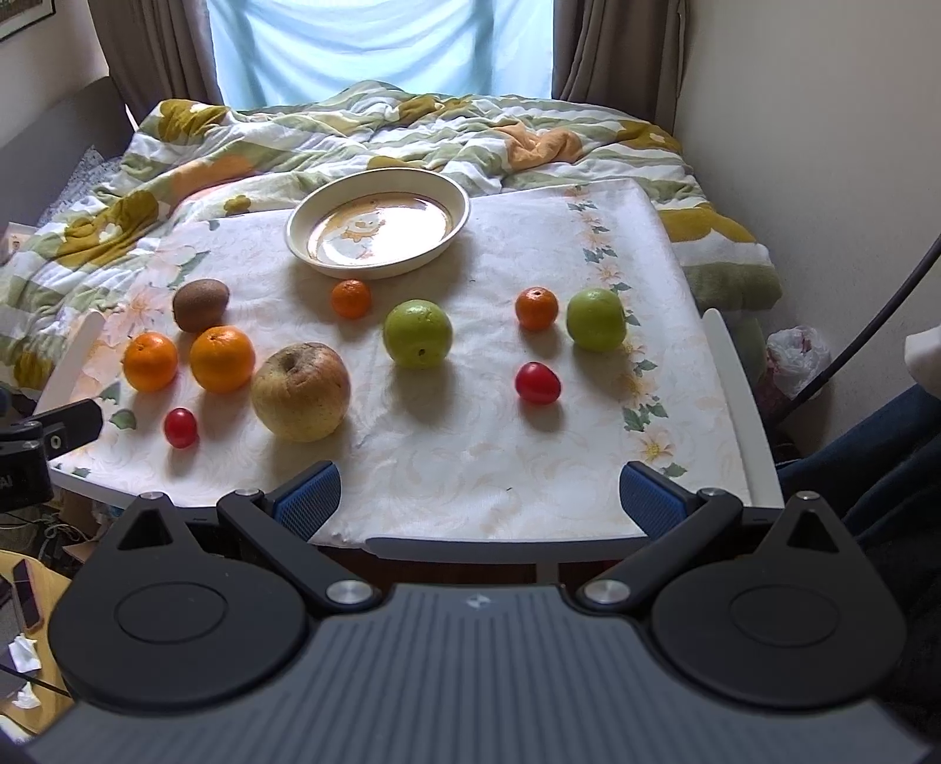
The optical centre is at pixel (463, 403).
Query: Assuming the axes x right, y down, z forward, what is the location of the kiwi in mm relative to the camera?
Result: (-262, -57, 356)
